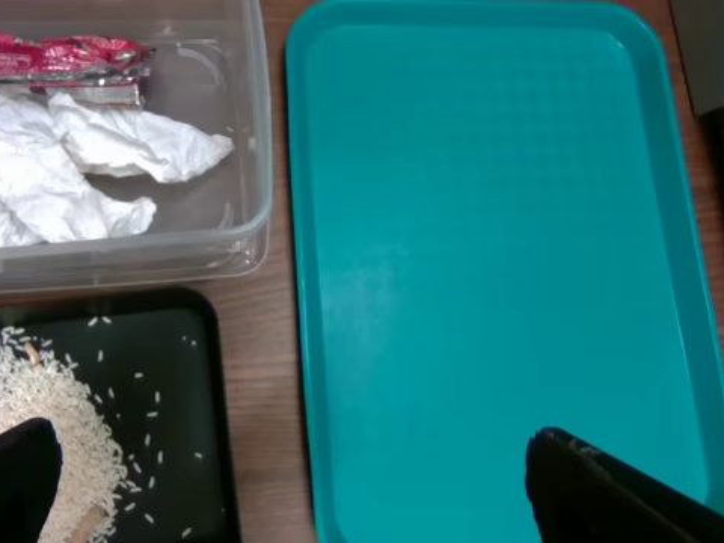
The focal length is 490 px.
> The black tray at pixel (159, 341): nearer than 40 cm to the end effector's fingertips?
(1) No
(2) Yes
2
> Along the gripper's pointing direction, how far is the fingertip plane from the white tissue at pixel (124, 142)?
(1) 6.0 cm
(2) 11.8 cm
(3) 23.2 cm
3
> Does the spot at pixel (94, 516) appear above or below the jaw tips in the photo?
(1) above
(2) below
2
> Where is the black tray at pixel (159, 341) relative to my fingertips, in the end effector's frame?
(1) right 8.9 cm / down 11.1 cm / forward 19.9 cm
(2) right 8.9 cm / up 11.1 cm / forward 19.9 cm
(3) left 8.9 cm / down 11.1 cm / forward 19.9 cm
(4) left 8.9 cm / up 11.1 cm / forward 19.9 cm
3
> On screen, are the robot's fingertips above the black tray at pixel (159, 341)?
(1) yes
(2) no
2
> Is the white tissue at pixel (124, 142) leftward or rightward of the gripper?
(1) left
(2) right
1
